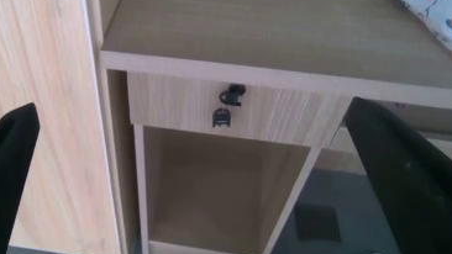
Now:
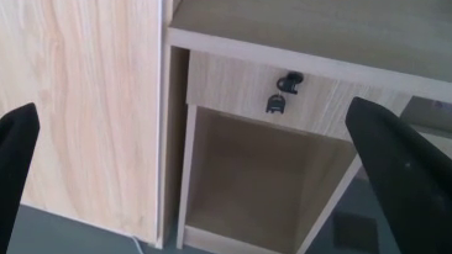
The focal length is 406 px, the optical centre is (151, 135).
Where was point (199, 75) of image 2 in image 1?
[140, 95]
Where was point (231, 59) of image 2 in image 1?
[170, 77]
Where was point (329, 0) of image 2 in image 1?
[262, 5]
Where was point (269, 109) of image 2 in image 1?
[216, 122]
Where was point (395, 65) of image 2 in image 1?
[333, 69]
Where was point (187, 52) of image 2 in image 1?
[124, 74]
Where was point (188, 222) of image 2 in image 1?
[151, 238]
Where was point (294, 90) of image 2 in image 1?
[238, 102]
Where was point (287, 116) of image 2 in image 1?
[234, 128]
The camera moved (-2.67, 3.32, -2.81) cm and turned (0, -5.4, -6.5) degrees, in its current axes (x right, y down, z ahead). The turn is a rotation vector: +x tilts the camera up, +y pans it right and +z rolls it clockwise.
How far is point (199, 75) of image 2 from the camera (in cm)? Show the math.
Same point in image 1: (140, 95)
Lens distortion: small
Without the rotation = (140, 95) rotated by (0, 5.4, 6.5) degrees = (183, 96)
Disparity in y = 96 − 75 = 21 px
Pixels from centre = 96 − 135 = -39 px
Depth = (focal length × move down − pixels from centre × move ahead) ÷ disparity = (406 × 3.32 − (-39) × (-2.81)) ÷ 21 = (1347.92 − 109.59) ÷ 21 = 1238.33 ÷ 21 = 59.0 cm
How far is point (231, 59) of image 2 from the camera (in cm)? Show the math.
Same point in image 1: (170, 77)
Lens distortion: small
Without the rotation = (170, 77) rotated by (0, 5.4, 6.5) degrees = (215, 81)
Disparity in y = 81 − 59 = 22 px
Pixels from centre = 81 − 135 = -54 px
Depth = (focal length × move down − pixels from centre × move ahead) ÷ disparity = (406 × 3.32 − (-54) × (-2.81)) ÷ 22 = (1347.92 − 151.74) ÷ 22 = 1196.18 ÷ 22 = 54.4 cm
